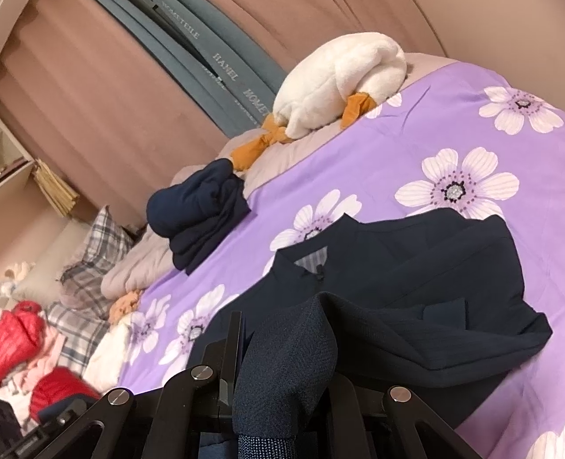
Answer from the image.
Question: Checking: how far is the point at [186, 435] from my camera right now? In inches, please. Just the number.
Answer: 1.9

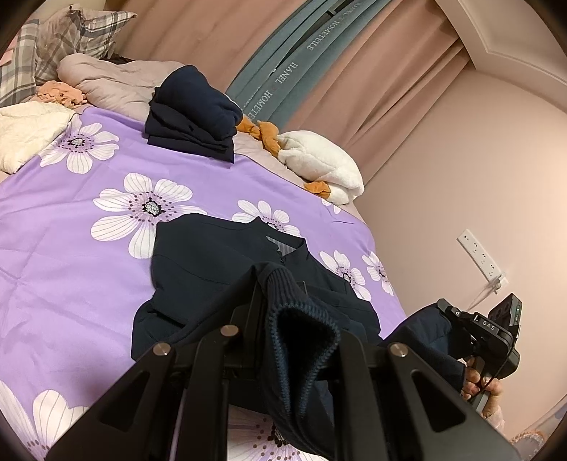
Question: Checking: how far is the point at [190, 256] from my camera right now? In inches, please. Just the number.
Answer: 13.9

